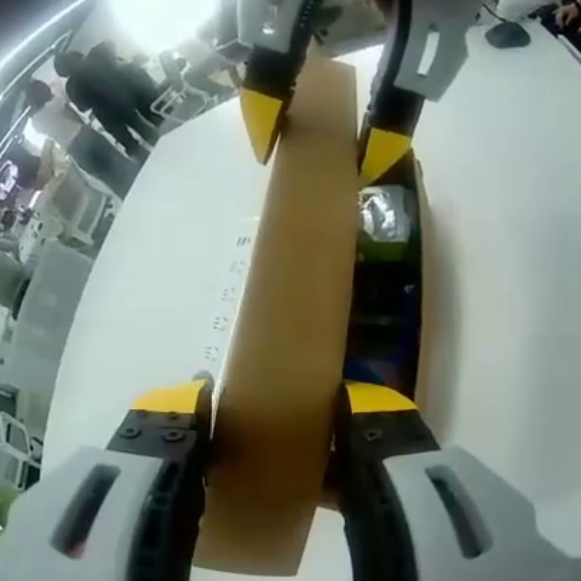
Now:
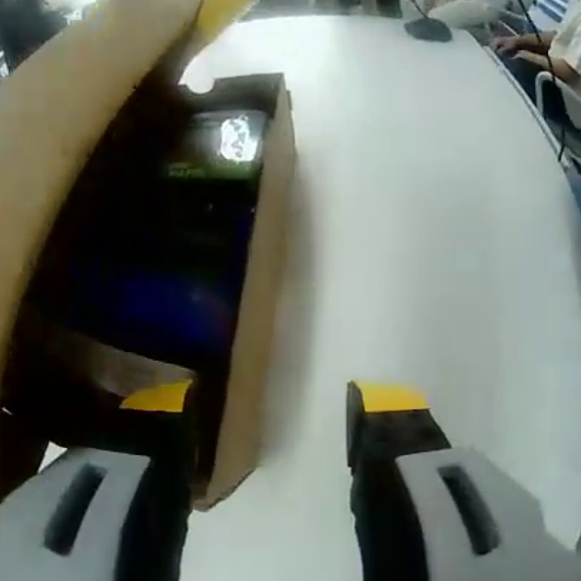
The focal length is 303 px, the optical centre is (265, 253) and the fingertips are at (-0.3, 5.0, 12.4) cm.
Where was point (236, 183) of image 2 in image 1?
[395, 264]
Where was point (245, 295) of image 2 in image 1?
[420, 363]
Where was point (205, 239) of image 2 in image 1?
[377, 320]
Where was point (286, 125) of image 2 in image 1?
[422, 194]
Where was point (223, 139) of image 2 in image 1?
[373, 221]
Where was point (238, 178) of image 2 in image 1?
[396, 259]
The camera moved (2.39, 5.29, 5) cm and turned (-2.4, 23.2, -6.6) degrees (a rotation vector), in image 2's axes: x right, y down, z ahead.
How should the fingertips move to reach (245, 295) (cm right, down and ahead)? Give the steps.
Same point in image 1: (420, 363)
Lens distortion: too large to triangulate
Depth ≈ 13.8 cm
Right of the camera = (x - centre x) · depth / focal length = (245 - 265) · 13.8 / 303 = -0.9 cm
Down from the camera = (y - centre y) · depth / focal length = (295 - 253) · 13.8 / 303 = 1.9 cm
Offset = (right, down, depth) - fingertips = (-0.9, 1.9, 13.8) - (-0.3, 5.0, 12.4) = (-0.6, -3.1, 1.4) cm
Between the fingers? no
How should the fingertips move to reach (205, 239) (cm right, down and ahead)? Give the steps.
Same point in image 1: (377, 320)
Lens distortion: too large to triangulate
Depth ≈ 18.1 cm
Right of the camera = (x - centre x) · depth / focal length = (205 - 265) · 18.1 / 303 = -3.6 cm
Down from the camera = (y - centre y) · depth / focal length = (239 - 253) · 18.1 / 303 = -0.8 cm
Offset = (right, down, depth) - fingertips = (-3.6, -0.8, 18.1) - (-0.3, 5.0, 12.4) = (-3.3, -5.8, 5.7) cm
Between the fingers? no
